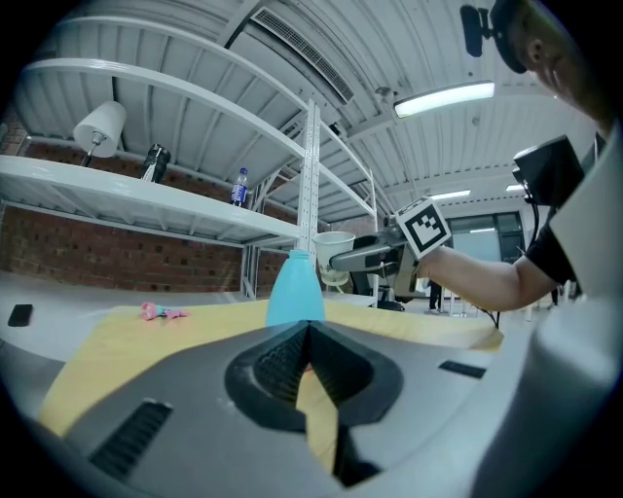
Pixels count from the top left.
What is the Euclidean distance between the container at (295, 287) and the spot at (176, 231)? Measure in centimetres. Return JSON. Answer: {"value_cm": 93.5}
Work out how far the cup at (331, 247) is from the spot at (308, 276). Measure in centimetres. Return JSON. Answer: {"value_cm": 7.9}
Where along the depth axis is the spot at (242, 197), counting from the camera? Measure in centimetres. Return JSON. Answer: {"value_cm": 54.0}
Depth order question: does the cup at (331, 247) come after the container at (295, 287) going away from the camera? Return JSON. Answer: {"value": true}
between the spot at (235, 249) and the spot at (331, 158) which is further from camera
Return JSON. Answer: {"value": "spot at (331, 158)"}
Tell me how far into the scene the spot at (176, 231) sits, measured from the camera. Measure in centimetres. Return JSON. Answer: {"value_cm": 68.0}
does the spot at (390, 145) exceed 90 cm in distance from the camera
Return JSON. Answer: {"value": true}
